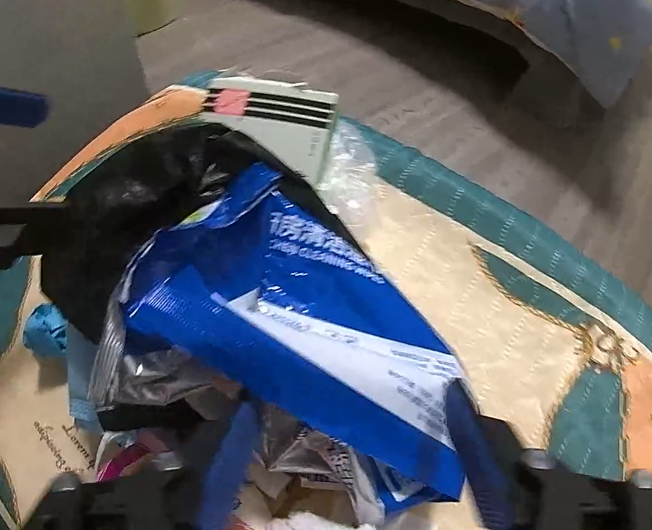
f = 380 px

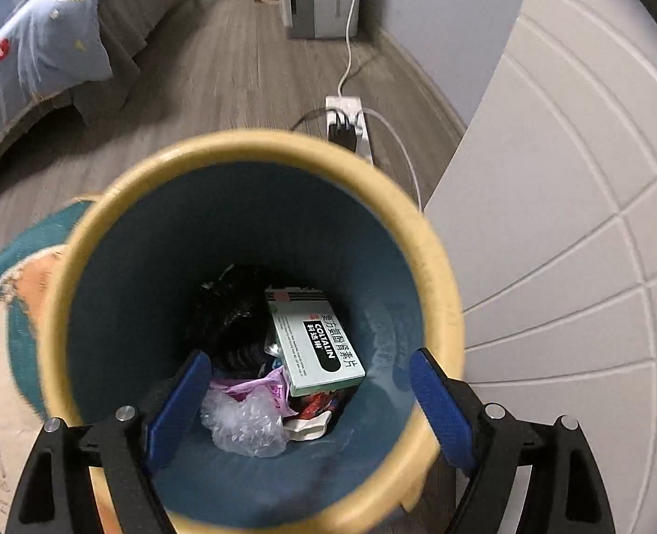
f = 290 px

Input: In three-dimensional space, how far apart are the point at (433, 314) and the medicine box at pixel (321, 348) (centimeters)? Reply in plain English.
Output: The distance of the point at (433, 314) from the medicine box at pixel (321, 348) is about 15.5 cm.
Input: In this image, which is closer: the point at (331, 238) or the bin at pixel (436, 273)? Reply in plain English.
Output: In the depth comparison of the point at (331, 238) and the bin at pixel (436, 273), the closer one is the bin at pixel (436, 273).
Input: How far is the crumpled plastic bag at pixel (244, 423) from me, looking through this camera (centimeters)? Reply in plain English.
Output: The crumpled plastic bag at pixel (244, 423) appears at a camera distance of 22.9 cm.
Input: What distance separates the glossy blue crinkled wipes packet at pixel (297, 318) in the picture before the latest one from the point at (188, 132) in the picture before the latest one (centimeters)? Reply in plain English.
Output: The straight-line distance between the glossy blue crinkled wipes packet at pixel (297, 318) in the picture before the latest one and the point at (188, 132) in the picture before the latest one is 8.2 cm.
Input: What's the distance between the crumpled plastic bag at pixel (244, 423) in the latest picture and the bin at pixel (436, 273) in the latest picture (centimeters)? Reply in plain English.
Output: Measured in 3D, the distance from the crumpled plastic bag at pixel (244, 423) in the latest picture to the bin at pixel (436, 273) in the latest picture is 21.2 cm.
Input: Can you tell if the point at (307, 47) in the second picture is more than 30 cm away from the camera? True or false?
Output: true
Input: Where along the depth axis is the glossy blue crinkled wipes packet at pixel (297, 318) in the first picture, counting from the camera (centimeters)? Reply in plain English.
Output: Seen from the camera, the glossy blue crinkled wipes packet at pixel (297, 318) in the first picture lies at a depth of 11.9 cm.
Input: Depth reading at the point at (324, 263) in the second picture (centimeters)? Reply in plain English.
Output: The point at (324, 263) in the second picture has a depth from the camera of 26.2 cm.
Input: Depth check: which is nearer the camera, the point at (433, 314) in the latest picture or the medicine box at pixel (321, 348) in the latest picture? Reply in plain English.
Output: Comparing the point at (433, 314) in the latest picture with the medicine box at pixel (321, 348) in the latest picture, the nearer to the camera is the point at (433, 314) in the latest picture.
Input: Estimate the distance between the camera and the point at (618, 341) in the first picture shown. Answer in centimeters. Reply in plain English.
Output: The camera is separated from the point at (618, 341) in the first picture shown by 17.9 cm.
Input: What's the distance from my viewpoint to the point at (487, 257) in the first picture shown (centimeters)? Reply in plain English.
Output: From where the picture was taken, the point at (487, 257) in the first picture shown is about 21.7 cm away.
